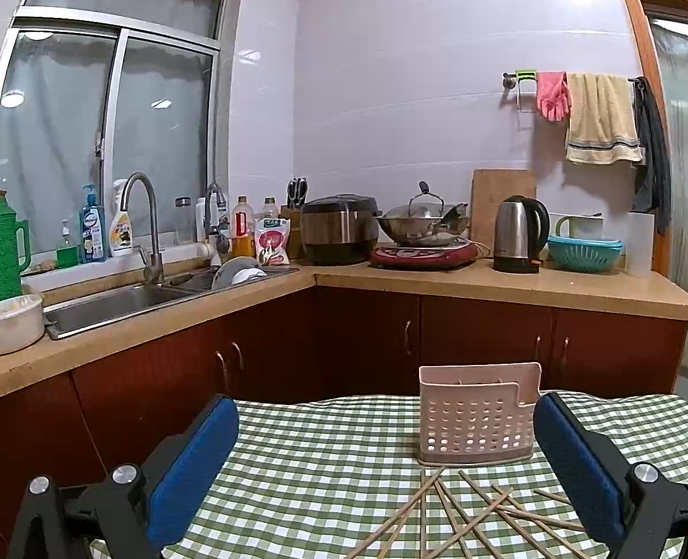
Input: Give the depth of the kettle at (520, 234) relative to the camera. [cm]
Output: 95.8 centimeters
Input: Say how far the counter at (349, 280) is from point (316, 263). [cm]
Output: 27.0 centimeters
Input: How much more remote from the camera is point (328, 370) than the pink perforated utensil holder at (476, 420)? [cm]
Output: 73.9 centimeters
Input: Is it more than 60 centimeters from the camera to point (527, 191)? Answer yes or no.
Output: yes
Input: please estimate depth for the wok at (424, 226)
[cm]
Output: 109.3 centimeters
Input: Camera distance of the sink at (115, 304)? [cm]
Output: 94.1 centimeters
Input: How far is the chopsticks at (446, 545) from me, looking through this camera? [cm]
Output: 31.2 centimeters
